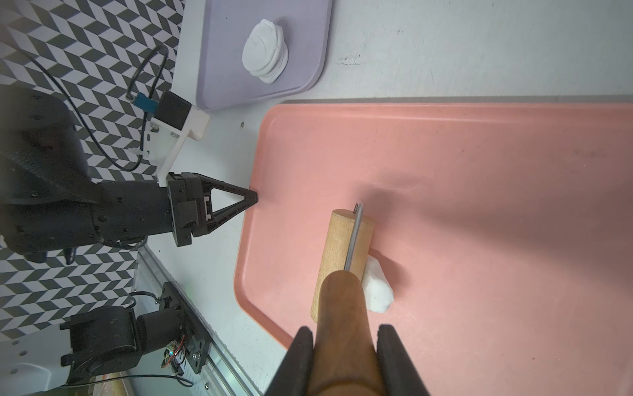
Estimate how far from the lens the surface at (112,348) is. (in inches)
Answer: approx. 13 in
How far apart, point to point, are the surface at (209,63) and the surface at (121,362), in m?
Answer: approx. 0.50 m
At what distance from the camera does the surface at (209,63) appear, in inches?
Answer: approx. 17 in
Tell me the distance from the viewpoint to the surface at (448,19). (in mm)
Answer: approx. 196 mm
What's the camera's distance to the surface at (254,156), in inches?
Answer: approx. 13 in
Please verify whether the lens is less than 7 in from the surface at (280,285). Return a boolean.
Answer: false
